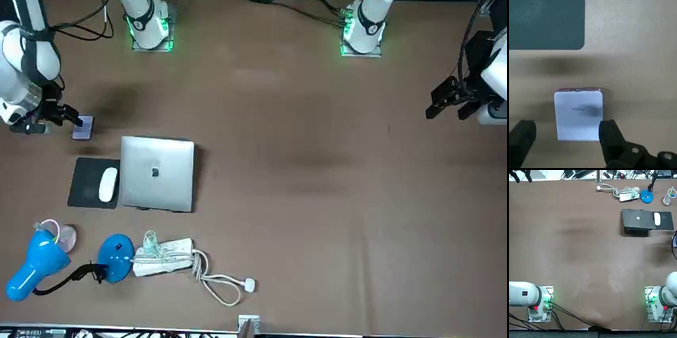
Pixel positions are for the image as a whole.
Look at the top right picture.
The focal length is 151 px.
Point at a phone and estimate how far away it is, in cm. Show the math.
Location: (578, 114)
Opposite edges: (555, 114), (603, 114)
Size in pixels = 603 - 555 = 48 px
Physical size: about 7.4 cm
Distance from the camera = focal length * physical size / size in pixels = 151 * 7.4 / 48 = 23.3 cm
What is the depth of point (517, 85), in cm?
24.4
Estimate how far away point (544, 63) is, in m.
0.234
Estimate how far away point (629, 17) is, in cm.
21.5
